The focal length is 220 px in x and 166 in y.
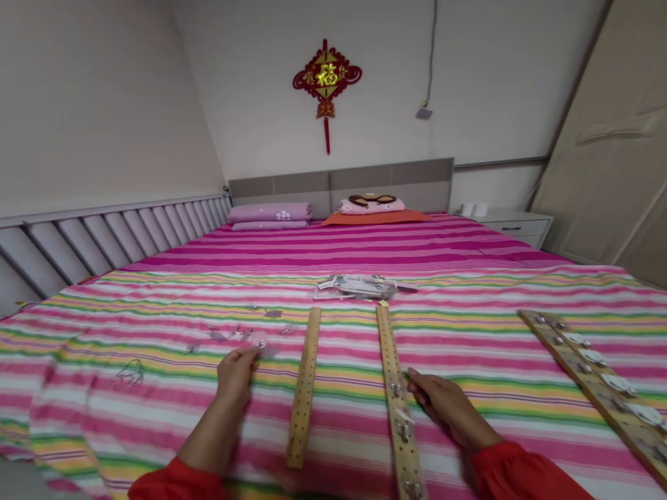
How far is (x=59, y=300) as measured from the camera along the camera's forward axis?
2.399ft

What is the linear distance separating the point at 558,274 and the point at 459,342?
60.1 centimetres

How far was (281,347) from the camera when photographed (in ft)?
1.644

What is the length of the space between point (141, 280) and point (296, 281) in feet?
2.390

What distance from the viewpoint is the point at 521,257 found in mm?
1109

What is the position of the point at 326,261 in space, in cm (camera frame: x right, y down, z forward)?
(-3.8, 7.2, 104.1)

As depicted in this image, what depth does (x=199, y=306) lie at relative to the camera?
679 mm

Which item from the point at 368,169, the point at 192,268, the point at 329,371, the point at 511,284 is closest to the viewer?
the point at 329,371

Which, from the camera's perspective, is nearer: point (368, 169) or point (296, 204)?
point (296, 204)

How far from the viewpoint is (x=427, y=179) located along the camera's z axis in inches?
79.40

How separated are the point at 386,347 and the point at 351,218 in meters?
1.413

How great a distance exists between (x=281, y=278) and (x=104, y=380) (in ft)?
1.947

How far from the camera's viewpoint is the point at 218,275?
2.964ft

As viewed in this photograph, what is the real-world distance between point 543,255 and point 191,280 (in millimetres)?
1573

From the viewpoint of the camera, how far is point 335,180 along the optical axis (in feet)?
6.744

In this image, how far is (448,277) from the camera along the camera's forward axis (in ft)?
2.807

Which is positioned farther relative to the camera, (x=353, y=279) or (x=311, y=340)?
(x=353, y=279)

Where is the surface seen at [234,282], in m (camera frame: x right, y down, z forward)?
(-0.404, 0.177, 0.832)

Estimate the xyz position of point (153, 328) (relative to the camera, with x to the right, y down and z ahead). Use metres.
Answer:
(-0.528, 0.308, 0.563)

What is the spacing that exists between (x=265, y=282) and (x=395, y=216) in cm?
135.1

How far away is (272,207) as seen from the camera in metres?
1.720

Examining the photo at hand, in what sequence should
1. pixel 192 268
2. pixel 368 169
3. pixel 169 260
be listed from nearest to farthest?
pixel 192 268
pixel 169 260
pixel 368 169

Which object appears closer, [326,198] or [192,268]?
[192,268]
